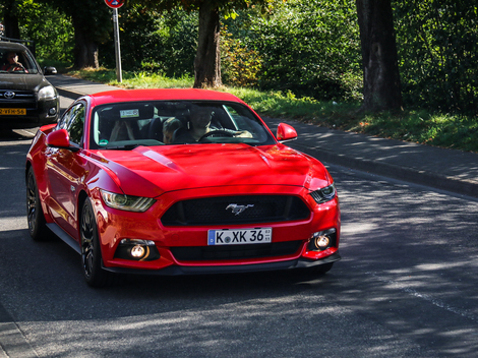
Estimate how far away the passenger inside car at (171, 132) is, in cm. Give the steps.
Endpoints: (178, 119), (164, 143)
True size ≈ 24.5 cm
Size in pixels = √((178 - 164)² + (143 - 119)²) = 28 px
Focal length ≈ 810 px
Distance = focal length · true size / size in pixels = 810 · 24.5 / 28 = 708.8 cm
